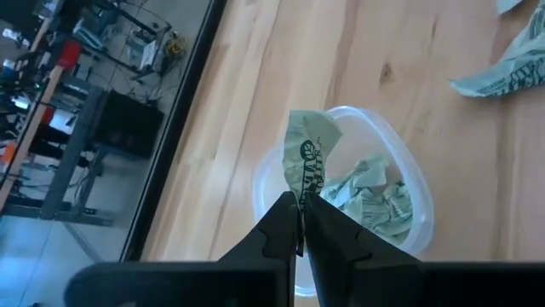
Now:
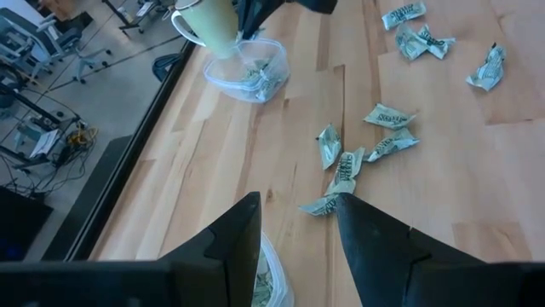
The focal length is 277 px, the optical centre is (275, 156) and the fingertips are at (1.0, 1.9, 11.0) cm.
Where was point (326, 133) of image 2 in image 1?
out of view
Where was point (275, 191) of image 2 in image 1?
[396, 65]
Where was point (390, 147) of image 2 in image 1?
out of view
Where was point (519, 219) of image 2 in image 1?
out of view
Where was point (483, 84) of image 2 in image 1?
out of view
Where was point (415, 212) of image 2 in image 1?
out of view
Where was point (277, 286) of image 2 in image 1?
[418, 210]
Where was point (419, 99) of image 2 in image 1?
out of view
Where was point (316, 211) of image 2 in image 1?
[486, 89]
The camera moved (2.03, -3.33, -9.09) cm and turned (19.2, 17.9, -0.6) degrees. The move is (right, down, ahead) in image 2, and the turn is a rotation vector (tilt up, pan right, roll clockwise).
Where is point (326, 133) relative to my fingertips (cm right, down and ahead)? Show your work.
Same point in image 1: out of view, so can't triangulate
Estimated depth ~ 32.0 cm
Right of the camera = (x - centre x) * depth / focal length = (326 - 275) * 32.0 / 277 = 5.9 cm
Down from the camera = (y - centre y) * depth / focal length = (133 - 156) * 32.0 / 277 = -2.7 cm
From the fingertips = (right, down, depth) - fingertips = (5.9, -2.7, 32.0) - (1.0, 1.9, 11.0) = (4.9, -4.6, 21.0) cm
Between the fingers? no
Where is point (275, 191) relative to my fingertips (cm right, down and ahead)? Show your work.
Same point in image 1: (396, 65)
Lens distortion: small
Corrected for the turn = (396, 65) rotated by (-19.2, -17.9, 0.6) degrees = (299, 165)
Disparity in y = 165 - 191 = -26 px
Pixels from centre = 165 - 156 = 9 px
Depth = (focal length * move down - pixels from centre * move ahead) / disparity = (277 * (-3.33) - 9 * (-9.09)) / (-26) = (-922.41 - (-81.81)) / (-26) = -840.6 / (-26) = 32.3 cm
Right of the camera = (x - centre x) * depth / focal length = (275 - 275) * 32.3 / 277 = 0.0 cm
Down from the camera = (y - centre y) * depth / focal length = (191 - 156) * 32.3 / 277 = 4.1 cm
From the fingertips = (right, down, depth) - fingertips = (0.0, 4.1, 32.3) - (1.0, 1.9, 11.0) = (-1.0, 2.2, 21.3) cm
Between the fingers? no
